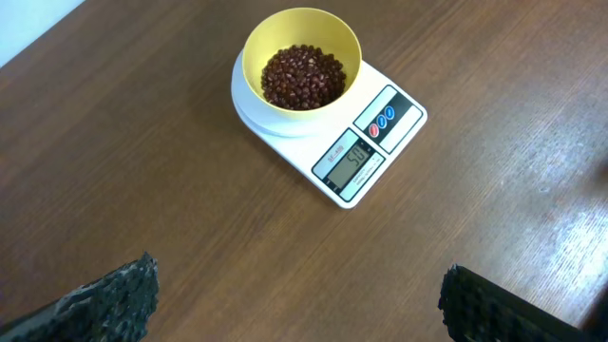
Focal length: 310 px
By how much should the gripper move forward to bring its tips level with the white scale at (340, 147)? -> 25cm
Quick sanity check: is the pale yellow bowl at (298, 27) closer than 48cm to the end effector tips? -> Yes
sideways offset the white scale vs gripper -> Right: 4cm
